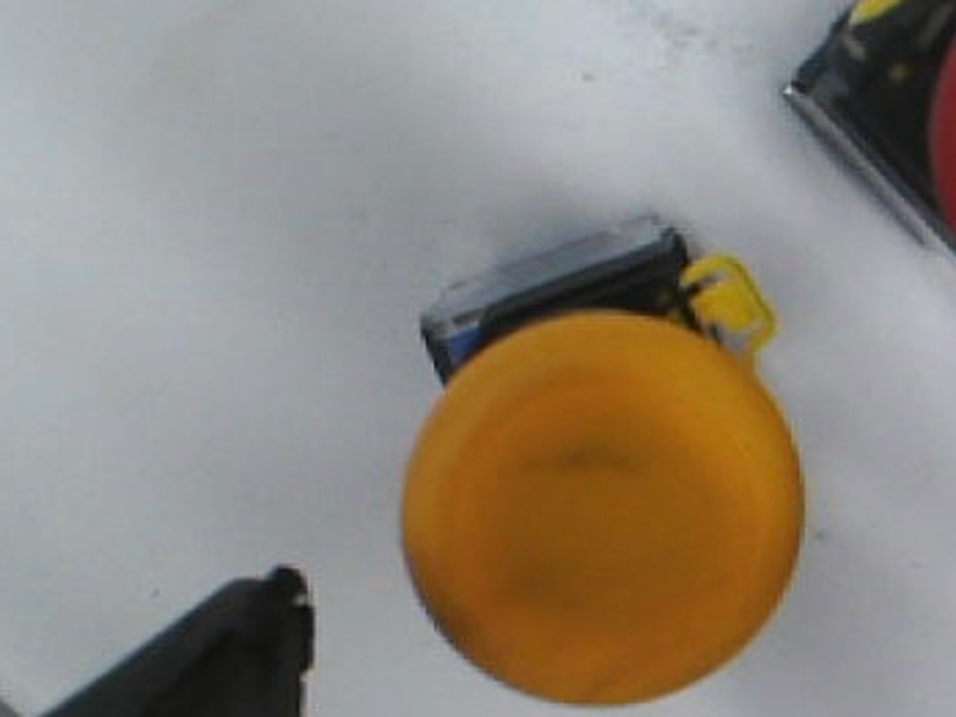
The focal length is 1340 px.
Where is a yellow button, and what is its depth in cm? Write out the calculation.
Location: (605, 509)
Edges: (402, 509), (803, 509)
Apparent span = 803 − 402 = 401 px
Actual span ≈ 3.8 cm
Depth = focal length × actual span ÷ apparent span = 1340 × 3.8 ÷ 401 = 12.7 cm
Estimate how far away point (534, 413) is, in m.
0.123
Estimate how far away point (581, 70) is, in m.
0.190
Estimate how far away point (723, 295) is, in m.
0.163
